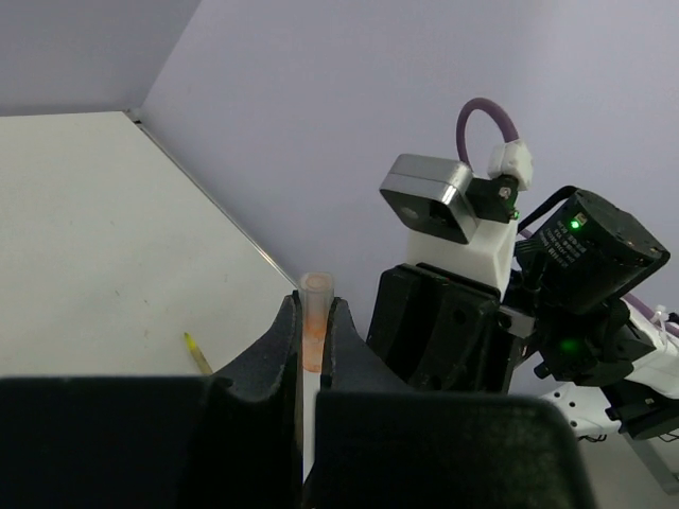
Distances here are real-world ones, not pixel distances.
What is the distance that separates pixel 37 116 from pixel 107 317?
1.153 feet

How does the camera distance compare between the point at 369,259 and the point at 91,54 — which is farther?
the point at 369,259

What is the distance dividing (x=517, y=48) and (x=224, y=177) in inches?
21.80

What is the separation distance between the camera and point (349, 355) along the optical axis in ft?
0.298

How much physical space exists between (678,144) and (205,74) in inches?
30.29

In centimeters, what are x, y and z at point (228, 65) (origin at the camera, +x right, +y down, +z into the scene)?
(-19.5, -34.3, 73.6)

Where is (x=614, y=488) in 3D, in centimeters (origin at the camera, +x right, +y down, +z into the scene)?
(48.6, 40.6, 72.2)

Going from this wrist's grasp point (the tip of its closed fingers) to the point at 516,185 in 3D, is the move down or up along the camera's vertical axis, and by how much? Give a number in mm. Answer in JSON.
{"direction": "up", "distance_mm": 51}

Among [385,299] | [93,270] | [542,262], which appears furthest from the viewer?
[93,270]

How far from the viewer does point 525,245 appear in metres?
0.256

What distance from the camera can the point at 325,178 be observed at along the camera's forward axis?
0.762 meters

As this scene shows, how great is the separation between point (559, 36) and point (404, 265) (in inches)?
21.82

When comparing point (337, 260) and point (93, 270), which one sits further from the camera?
point (337, 260)

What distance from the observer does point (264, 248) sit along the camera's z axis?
84.9 centimetres

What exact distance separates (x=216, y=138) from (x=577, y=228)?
2.308 feet

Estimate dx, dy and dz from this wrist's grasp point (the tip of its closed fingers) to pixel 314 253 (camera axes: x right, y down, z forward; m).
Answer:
(-0.040, -0.024, 0.674)

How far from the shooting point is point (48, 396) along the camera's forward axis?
0.033 m

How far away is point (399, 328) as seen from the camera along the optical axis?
0.211m

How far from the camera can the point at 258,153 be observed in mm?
781

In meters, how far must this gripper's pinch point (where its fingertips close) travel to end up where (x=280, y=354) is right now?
0.059

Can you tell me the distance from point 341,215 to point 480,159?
0.859ft

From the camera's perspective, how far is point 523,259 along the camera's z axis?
10.04 inches

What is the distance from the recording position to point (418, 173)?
0.654ft

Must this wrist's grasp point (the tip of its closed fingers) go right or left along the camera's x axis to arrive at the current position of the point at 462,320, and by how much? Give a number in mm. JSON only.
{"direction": "right", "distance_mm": 64}

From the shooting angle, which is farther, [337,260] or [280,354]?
[337,260]

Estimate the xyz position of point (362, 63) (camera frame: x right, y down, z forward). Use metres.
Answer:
(0.040, -0.316, 0.673)

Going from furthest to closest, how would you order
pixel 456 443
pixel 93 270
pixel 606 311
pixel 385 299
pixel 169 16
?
pixel 169 16 > pixel 93 270 > pixel 606 311 > pixel 385 299 > pixel 456 443
